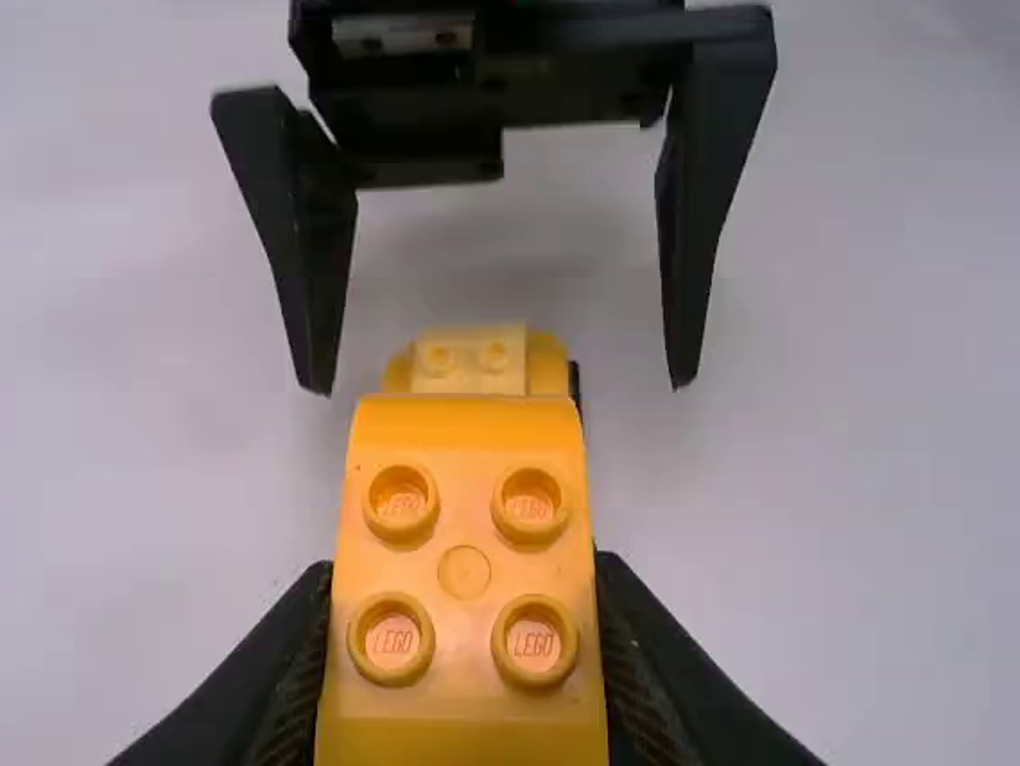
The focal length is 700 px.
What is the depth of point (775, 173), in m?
0.28
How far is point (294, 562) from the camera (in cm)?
21.3
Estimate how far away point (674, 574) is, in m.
0.19
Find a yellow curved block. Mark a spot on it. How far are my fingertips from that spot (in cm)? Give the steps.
Where the fingertips would meet: at (465, 596), depth ≈ 9.5 cm
Yellow curved block: at (465, 653), depth ≈ 7.9 cm
Forward = object depth - fingertip depth = 7.9 - 9.5 = -1.6 cm
Right of the fingertips ≈ 0.0 cm
Down from the fingertips ≈ 0.1 cm
Straight-line distance = √(forward² + right² + down²) = √((-1.6)² + 0.0² + 0.1²) = 1.6 cm
